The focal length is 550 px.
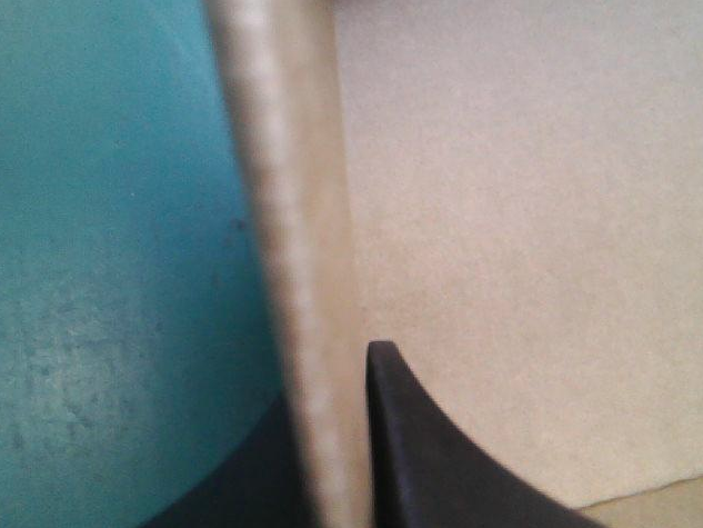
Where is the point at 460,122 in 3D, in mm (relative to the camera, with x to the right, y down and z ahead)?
(35, -45, 175)

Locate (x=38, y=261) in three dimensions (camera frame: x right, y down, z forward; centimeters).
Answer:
(-10.1, -0.1, 17.9)

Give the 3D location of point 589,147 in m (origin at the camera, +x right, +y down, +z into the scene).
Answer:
(0.077, -0.038, 0.177)

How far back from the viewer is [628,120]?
17.7 cm

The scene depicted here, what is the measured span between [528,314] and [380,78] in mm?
90

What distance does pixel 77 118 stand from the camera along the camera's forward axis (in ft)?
0.57

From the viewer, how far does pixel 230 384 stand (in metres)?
0.19

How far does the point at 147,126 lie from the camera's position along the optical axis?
6.91 inches

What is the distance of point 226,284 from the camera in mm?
182

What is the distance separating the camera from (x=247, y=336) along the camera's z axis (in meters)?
0.18

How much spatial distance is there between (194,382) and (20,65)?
116 mm

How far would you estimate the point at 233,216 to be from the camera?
0.18m

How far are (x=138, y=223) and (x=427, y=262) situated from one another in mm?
95

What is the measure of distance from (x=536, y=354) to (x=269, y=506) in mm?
138

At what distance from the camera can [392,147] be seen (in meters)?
0.17

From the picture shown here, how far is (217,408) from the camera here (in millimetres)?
186

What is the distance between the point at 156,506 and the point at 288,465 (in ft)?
0.46
